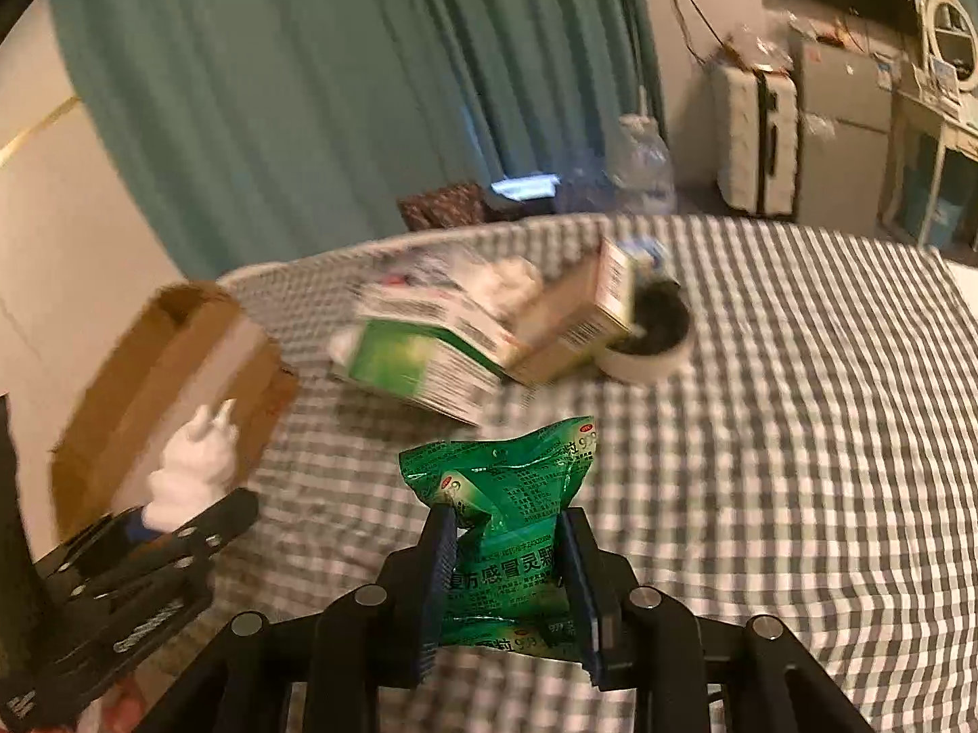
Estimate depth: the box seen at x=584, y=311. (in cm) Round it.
Roughly 24 cm
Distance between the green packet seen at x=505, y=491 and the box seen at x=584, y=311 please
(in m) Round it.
Roughly 0.16 m
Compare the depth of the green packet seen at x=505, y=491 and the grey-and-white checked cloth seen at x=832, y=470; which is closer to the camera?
The green packet
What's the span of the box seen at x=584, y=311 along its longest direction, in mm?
Roughly 116 mm
